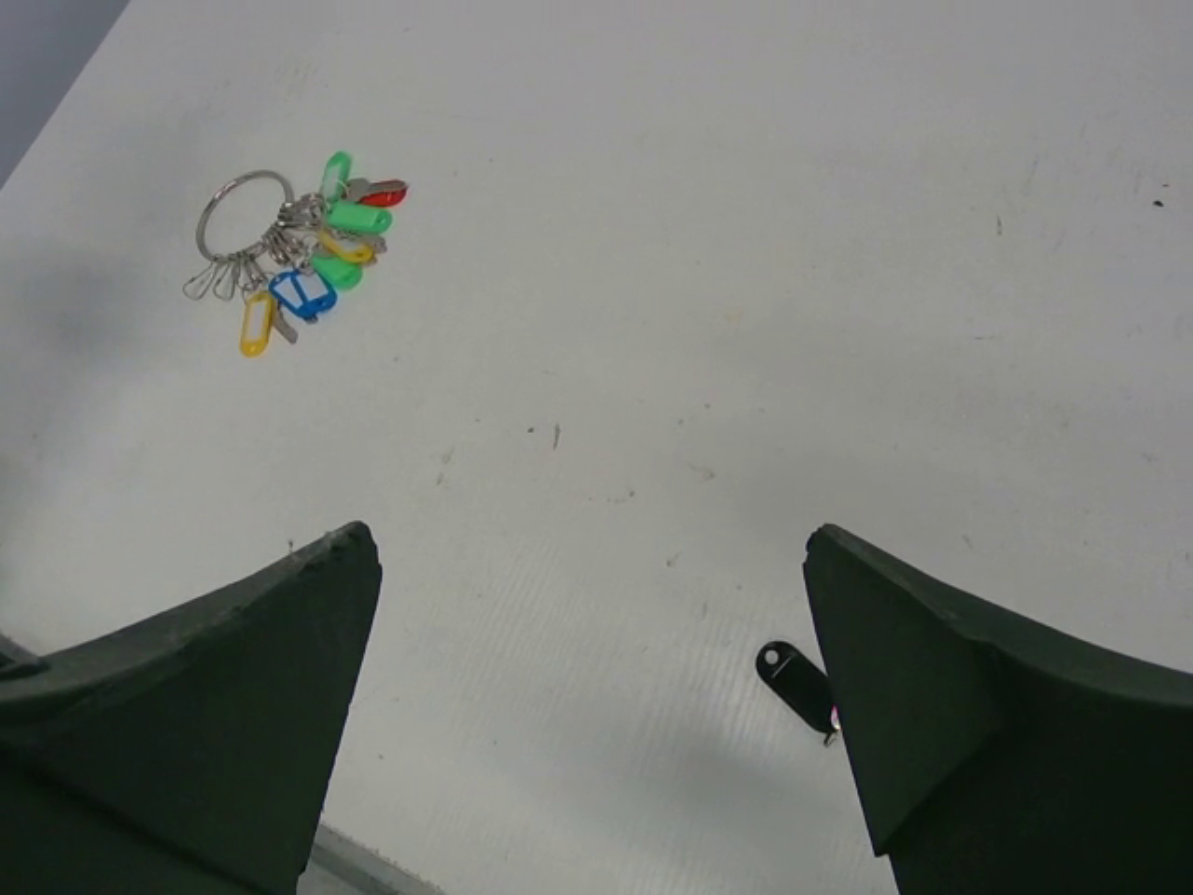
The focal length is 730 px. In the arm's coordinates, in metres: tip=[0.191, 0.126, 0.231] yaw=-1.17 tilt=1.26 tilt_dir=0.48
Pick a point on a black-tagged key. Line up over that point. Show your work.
Black-tagged key: pixel (796, 688)
Spot straight below the gripper: (715, 649)
Gap right in the image ≈ 0.036 m
Gap up in the image ≈ -0.018 m
Image right, in the arm's axes = (cos(yaw), sin(yaw)) = (cos(-1.17), sin(-1.17)) = (0.390, -0.921)
Image up, in the arm's axes = (-sin(yaw), cos(yaw)) = (0.921, 0.390)
Move = gap right · image right + gap up · image up = 0.036 · (0.390, -0.921) + (-0.018) · (0.921, 0.390) = (-0.003, -0.040) m
Goal = tip + move = (0.191, 0.126) + (-0.003, -0.040) = (0.188, 0.086) m
Length of the move = √((-0.003)² + (-0.040)²) = 0.040 m
Lined up to begin with (within 0.02 m)? 0.040 ≥ 0.02, so no
